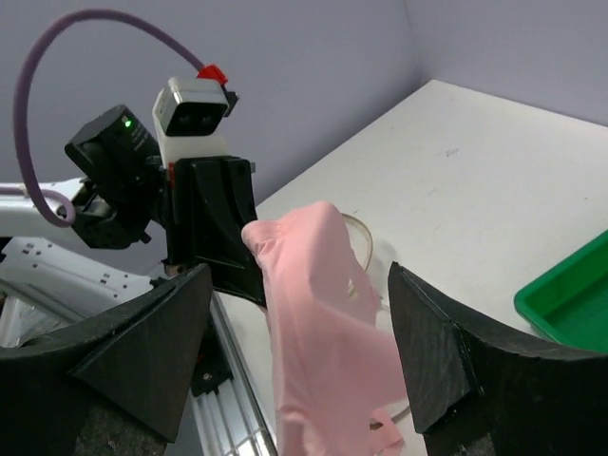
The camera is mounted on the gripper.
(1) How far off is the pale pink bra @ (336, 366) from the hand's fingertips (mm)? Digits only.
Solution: 73
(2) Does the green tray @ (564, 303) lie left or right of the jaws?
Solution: right
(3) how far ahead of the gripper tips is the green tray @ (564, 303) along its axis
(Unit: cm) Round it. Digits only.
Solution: 14
